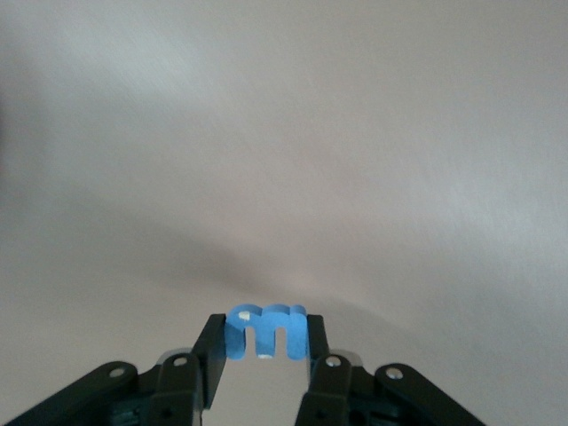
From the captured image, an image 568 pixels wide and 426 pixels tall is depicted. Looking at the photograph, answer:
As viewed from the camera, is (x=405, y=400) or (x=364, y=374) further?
(x=364, y=374)

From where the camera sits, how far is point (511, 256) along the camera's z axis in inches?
8.13

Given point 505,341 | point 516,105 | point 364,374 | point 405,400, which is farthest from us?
point 505,341

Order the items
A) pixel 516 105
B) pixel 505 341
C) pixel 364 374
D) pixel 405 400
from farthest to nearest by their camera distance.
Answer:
pixel 505 341 → pixel 516 105 → pixel 364 374 → pixel 405 400

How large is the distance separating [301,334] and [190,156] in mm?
122

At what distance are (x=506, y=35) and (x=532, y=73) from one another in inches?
1.01

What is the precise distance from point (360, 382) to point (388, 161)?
129 millimetres

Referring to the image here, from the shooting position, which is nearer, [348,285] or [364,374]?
[364,374]

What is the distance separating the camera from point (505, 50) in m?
0.190

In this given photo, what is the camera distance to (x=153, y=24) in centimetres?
19.6

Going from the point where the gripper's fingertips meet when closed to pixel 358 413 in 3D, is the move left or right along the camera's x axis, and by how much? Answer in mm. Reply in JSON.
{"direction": "right", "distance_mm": 33}

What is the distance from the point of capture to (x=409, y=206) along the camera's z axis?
0.205 metres

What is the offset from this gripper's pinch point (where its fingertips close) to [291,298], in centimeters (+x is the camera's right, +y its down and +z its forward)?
(1.3, -1.1, 5.2)

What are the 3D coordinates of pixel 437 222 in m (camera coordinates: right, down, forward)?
(0.091, 0.003, 0.205)

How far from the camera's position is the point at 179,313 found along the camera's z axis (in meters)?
0.221

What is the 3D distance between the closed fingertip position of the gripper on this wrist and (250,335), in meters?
0.047

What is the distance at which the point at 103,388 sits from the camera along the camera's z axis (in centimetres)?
10.1

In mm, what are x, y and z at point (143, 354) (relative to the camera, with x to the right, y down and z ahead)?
(-95, 91, 226)

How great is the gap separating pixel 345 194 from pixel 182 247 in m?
0.106

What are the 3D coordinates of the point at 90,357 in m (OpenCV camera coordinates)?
(-0.132, 0.094, 0.228)

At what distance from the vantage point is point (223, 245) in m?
0.213

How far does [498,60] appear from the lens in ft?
0.625

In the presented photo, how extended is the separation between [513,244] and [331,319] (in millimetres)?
119

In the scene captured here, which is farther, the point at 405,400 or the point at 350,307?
the point at 350,307

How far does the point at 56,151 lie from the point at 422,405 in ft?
0.758

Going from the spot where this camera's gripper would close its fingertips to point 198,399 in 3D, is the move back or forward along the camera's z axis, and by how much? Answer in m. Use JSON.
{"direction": "back", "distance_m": 0.065}

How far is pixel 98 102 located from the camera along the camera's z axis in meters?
0.203
